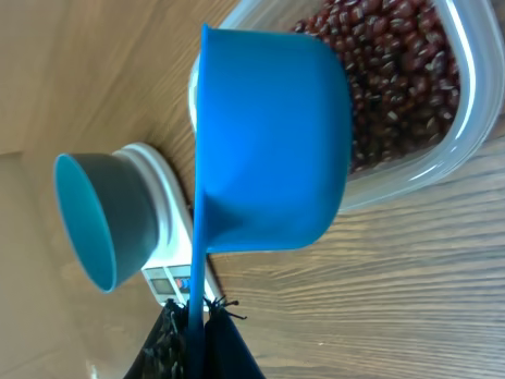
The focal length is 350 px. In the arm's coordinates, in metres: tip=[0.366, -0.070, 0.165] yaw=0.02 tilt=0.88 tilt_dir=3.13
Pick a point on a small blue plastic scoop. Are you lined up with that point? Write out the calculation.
Small blue plastic scoop: at (274, 113)
Going straight down, the gripper lands at: (445, 181)
Gap right in the picture ≈ -0.009 m
Gap up in the picture ≈ 0.052 m
Picture right, in the arm's axes = (cos(yaw), sin(yaw)) = (cos(0.02), sin(0.02)) = (1.000, 0.020)
Picture up, in the arm's axes = (-sin(yaw), cos(yaw)) = (-0.020, 1.000)
Move = gap right * picture right + gap up * picture up = -0.009 * (1.000, 0.020) + 0.052 * (-0.020, 1.000) = (-0.010, 0.052) m
New position = tip + move = (0.366, -0.070) + (-0.010, 0.052) = (0.356, -0.018) m
Length of the move = sqrt((-0.010)^2 + 0.052^2) = 0.053 m
Lined up (within 0.02 m)? 0.053 >= 0.02, so no
